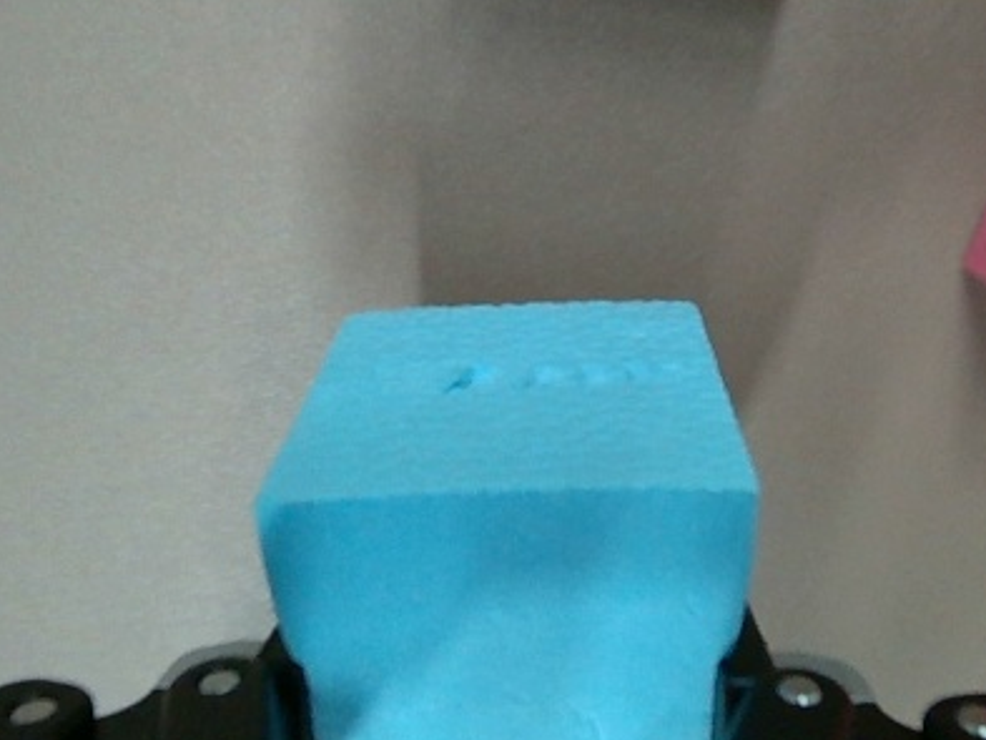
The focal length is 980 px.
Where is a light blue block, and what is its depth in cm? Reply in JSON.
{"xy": [508, 502], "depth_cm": 11.0}
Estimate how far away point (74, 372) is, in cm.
19.4
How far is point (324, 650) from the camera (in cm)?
11.6
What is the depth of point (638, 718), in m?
0.121
